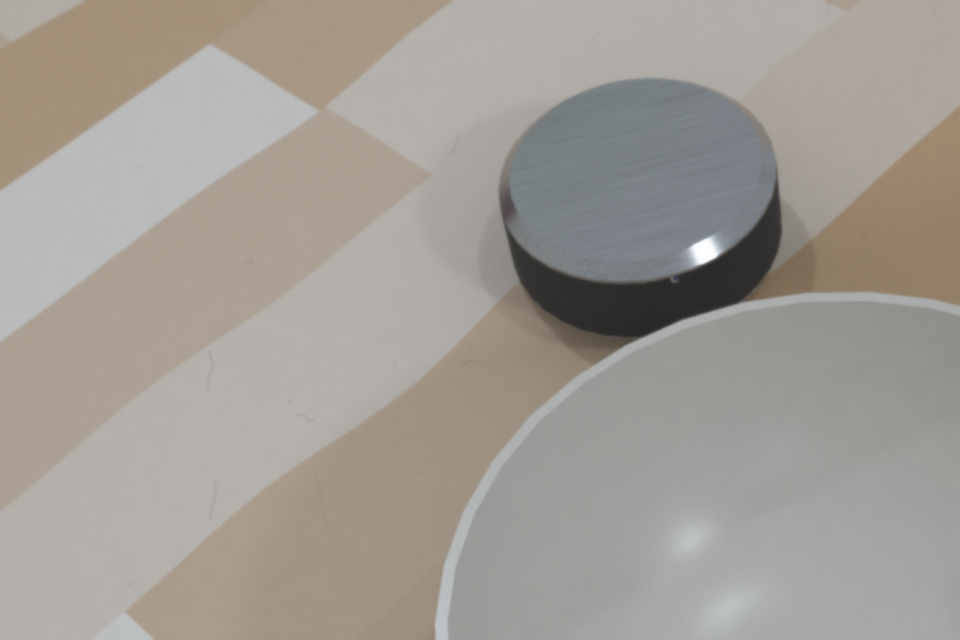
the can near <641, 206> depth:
63 centimeters
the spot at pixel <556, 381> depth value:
64 centimeters
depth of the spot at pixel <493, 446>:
63 centimeters
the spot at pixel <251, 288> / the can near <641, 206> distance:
14 centimeters
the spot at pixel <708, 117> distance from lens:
65 centimeters
